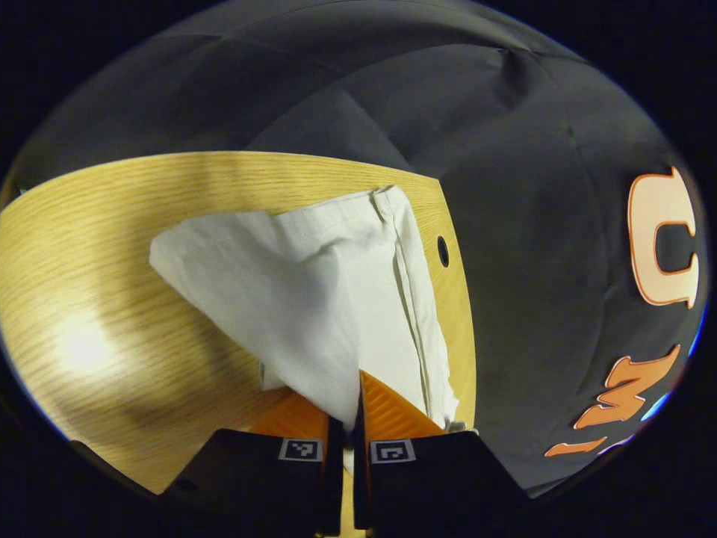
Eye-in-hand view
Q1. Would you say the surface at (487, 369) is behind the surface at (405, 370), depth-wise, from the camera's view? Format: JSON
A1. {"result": true}

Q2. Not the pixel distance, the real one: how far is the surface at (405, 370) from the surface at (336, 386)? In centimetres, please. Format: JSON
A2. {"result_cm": 13.1}

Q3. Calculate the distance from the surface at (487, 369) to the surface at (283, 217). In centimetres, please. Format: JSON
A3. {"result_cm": 71.1}

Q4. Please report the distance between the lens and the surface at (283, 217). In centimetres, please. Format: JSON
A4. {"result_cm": 14.0}

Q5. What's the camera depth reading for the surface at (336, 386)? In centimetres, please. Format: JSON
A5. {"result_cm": 10.9}

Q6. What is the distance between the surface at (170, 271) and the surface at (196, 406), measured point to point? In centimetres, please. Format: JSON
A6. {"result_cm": 7.5}

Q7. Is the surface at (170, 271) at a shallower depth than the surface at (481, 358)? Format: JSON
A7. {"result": true}

